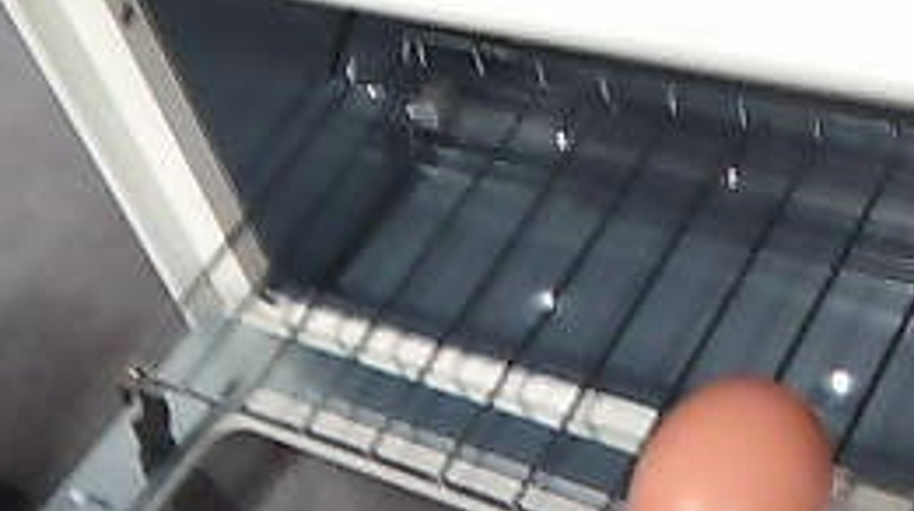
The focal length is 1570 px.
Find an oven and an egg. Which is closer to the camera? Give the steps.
Oven: at (548, 33), depth: about 32.6 cm
Egg: at (737, 470), depth: about 37.3 cm
Depths: 32.6 < 37.3
Answer: oven
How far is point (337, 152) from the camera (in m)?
0.547
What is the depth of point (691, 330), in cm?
51.1
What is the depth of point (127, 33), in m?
0.439
